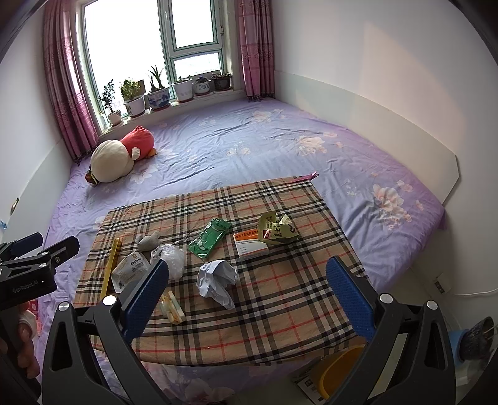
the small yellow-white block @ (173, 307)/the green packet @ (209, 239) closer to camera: small yellow-white block
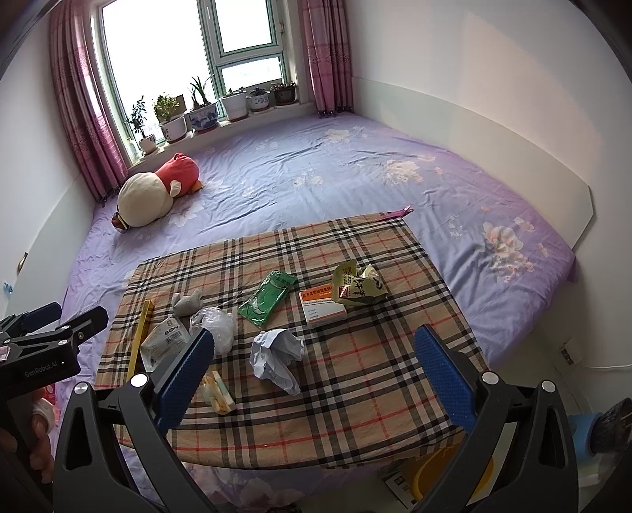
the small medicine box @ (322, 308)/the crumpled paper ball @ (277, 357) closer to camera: crumpled paper ball
